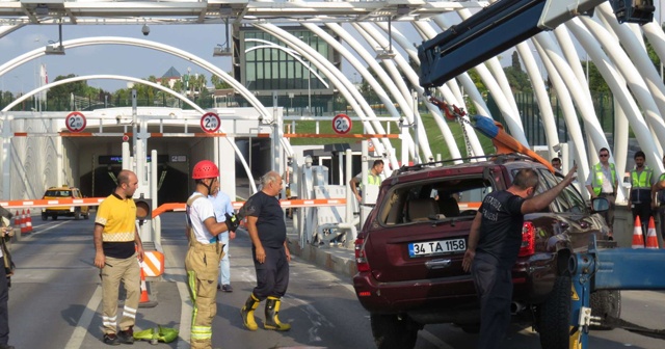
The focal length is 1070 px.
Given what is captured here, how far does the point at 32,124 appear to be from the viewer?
5494cm

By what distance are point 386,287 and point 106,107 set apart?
2410 inches

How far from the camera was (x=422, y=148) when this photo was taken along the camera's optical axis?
125 feet

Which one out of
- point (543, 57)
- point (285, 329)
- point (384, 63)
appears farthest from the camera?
point (384, 63)

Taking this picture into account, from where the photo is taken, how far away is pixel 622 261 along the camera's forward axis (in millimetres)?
7449

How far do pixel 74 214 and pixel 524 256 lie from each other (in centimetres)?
4722

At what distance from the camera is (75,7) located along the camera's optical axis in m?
19.8

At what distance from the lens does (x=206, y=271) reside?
34.1 ft

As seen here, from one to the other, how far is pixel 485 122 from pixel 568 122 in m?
13.6

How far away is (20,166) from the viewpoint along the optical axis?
52.3 metres

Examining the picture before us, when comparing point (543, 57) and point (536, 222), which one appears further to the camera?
point (543, 57)

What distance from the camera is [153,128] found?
206 feet

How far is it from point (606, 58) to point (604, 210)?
644 inches

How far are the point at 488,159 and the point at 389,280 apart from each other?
1.96 metres

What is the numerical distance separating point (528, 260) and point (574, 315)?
65.4 inches

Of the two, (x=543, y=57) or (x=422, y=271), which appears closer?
(x=422, y=271)

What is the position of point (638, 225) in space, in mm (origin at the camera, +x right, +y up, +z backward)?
(5095, -856, -17891)

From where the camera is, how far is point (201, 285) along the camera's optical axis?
33.8 feet

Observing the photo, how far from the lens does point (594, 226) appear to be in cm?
1057

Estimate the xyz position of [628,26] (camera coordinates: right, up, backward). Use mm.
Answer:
(6409, 3210, -23297)

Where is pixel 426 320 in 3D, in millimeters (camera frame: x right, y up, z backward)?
(853, -1325, -9750)

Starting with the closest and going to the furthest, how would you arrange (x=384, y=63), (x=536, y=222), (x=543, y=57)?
(x=536, y=222)
(x=543, y=57)
(x=384, y=63)

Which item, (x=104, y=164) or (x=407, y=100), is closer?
(x=407, y=100)
